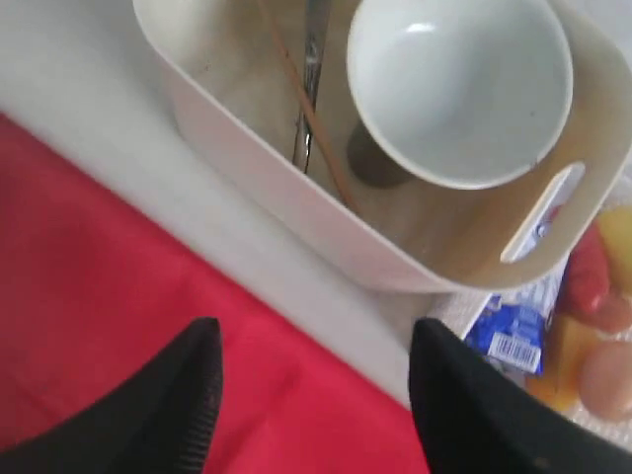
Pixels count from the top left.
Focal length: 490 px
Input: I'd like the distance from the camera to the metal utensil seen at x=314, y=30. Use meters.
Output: 0.301 m
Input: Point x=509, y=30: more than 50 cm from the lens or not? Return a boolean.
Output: false
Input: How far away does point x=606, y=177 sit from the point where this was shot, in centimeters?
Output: 24.6 cm
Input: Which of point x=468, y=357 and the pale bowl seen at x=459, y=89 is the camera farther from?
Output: the pale bowl seen at x=459, y=89
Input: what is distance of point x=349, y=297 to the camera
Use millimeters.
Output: 351 mm
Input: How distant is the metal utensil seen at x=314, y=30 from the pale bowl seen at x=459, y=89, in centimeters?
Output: 9.5 cm
